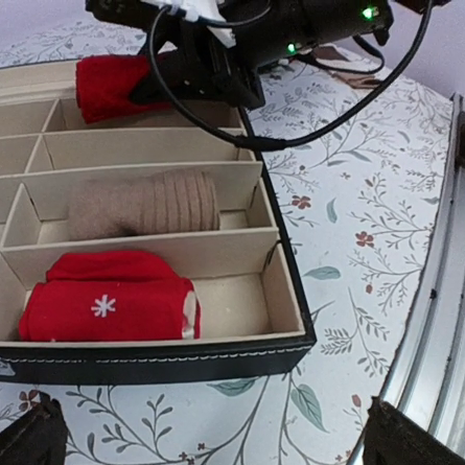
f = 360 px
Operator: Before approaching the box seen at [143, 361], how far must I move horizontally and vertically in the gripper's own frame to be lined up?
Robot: 3.2 cm left and 2.8 cm down
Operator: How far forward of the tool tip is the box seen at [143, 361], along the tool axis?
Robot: 5.6 cm
